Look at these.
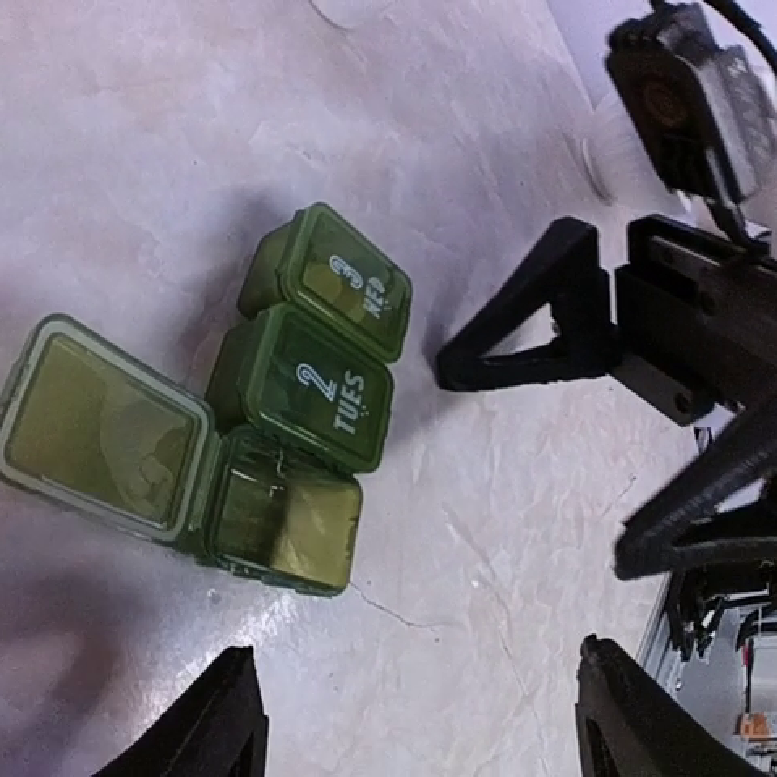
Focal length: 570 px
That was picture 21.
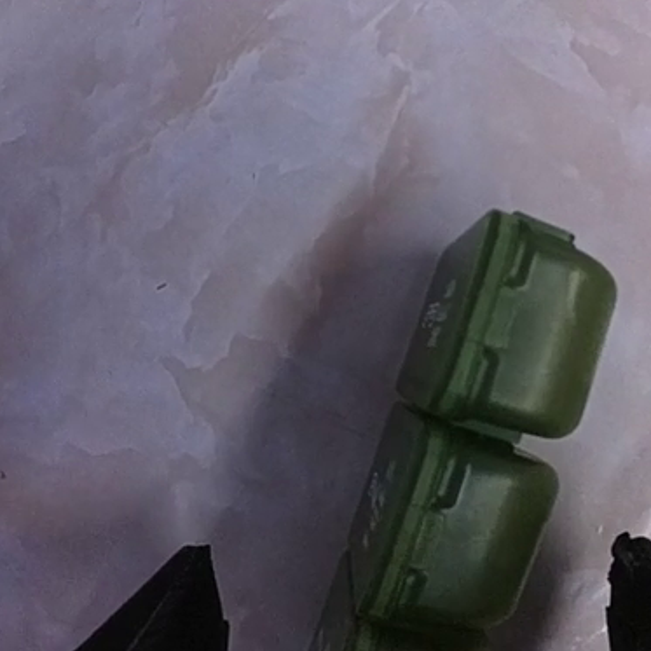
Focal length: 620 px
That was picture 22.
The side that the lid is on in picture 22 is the right.
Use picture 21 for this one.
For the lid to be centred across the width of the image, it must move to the right.
